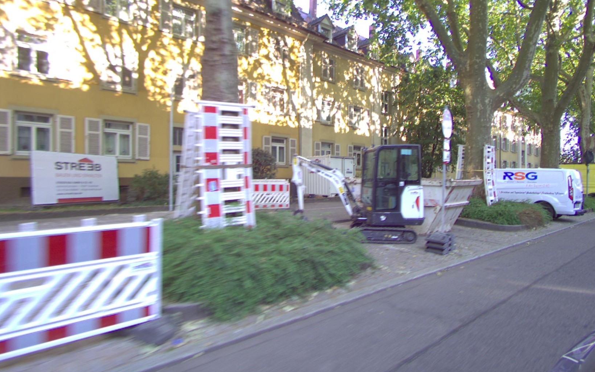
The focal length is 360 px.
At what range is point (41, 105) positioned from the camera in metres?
13.4

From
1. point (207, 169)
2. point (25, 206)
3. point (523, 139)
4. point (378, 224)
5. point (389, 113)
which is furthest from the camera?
point (523, 139)

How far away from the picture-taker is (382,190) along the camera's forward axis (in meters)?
9.23

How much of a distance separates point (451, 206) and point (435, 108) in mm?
20054

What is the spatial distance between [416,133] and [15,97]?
24.9 metres

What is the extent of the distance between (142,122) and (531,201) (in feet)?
52.0

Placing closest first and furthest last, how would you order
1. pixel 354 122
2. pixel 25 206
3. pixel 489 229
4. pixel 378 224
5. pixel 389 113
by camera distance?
pixel 378 224, pixel 489 229, pixel 25 206, pixel 354 122, pixel 389 113

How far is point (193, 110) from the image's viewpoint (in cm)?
606

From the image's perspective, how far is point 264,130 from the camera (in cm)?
2062

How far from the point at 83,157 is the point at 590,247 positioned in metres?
15.7

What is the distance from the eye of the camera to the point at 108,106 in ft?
49.3

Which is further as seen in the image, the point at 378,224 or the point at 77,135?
the point at 77,135

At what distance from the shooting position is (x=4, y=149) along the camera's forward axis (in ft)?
41.4

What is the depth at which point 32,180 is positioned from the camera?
1151cm

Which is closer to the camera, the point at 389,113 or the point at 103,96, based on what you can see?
the point at 103,96

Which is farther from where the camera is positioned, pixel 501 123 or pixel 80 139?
pixel 501 123

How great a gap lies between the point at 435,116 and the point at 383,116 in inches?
157

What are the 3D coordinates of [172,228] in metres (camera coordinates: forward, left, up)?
(5.28, 1.85, -0.61)

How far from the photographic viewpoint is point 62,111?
45.6 feet

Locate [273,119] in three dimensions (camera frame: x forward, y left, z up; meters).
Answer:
(21.00, 1.43, 3.78)

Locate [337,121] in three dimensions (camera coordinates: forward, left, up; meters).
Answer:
(25.48, -2.85, 4.40)

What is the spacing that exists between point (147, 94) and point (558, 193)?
56.7ft

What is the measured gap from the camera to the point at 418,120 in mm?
29365
